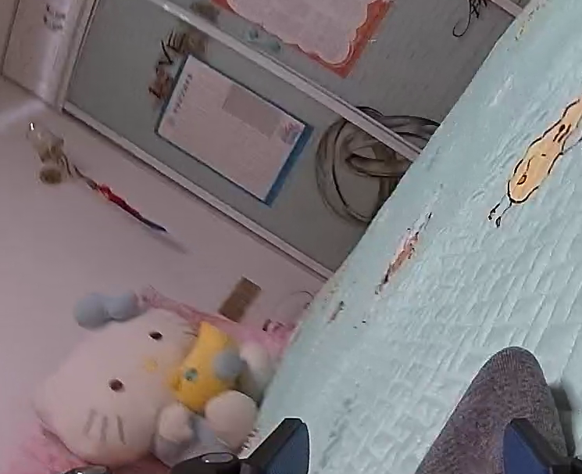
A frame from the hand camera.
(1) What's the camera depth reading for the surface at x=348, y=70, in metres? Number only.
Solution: 2.17
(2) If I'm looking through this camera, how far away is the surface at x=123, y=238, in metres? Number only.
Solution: 2.29
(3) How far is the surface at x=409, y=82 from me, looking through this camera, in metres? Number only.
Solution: 2.10
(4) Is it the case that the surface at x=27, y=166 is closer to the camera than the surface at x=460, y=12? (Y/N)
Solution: N
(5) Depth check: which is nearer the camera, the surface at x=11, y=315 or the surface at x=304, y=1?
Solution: surface at x=11, y=315
